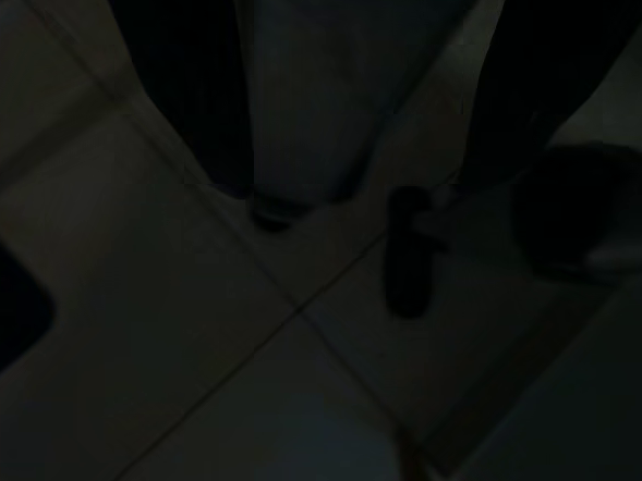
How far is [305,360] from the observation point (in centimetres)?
62.8

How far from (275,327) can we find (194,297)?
0.12 meters

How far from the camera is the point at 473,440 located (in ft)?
1.99

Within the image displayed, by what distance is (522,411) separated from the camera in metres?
0.59

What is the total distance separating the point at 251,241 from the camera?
62.4cm

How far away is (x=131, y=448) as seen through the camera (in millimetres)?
598

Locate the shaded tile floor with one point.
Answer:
(193, 345)

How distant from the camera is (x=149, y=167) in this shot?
2.031 feet

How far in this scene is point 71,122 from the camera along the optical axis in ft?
1.92

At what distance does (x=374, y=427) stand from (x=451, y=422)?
0.11 meters

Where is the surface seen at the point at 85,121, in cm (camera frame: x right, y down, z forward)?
(-31.4, -16.0, 58.6)

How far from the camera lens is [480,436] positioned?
1.980ft

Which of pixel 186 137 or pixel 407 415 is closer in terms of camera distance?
pixel 186 137

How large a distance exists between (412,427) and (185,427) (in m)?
0.31

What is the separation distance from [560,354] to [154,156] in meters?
0.62

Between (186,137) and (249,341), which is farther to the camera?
(249,341)

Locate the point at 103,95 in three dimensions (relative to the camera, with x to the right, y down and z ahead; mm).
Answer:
(-287, -192, 577)
